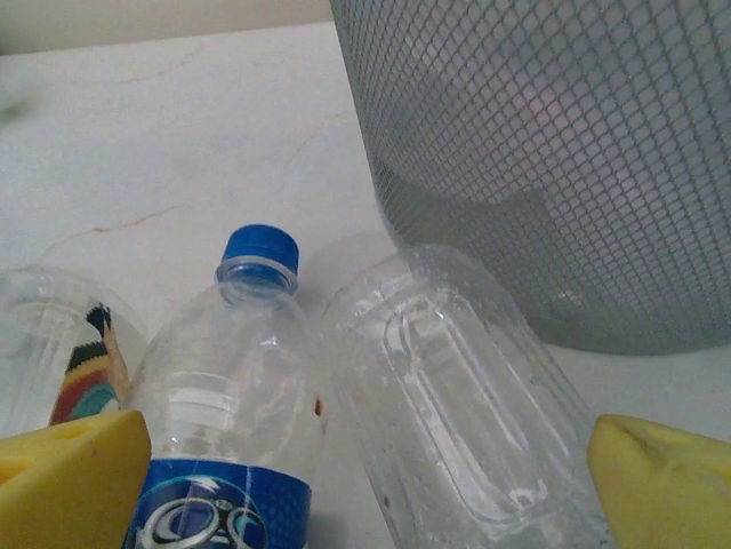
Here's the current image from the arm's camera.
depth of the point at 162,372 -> 13.6 cm.
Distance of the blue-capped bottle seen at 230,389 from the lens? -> 12.9 cm.
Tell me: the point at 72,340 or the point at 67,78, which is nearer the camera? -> The point at 72,340.
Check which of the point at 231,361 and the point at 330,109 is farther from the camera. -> The point at 330,109.
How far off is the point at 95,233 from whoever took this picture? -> 25.3 cm.
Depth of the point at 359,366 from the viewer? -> 12.8 cm.
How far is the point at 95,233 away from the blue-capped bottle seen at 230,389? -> 17.7 cm.
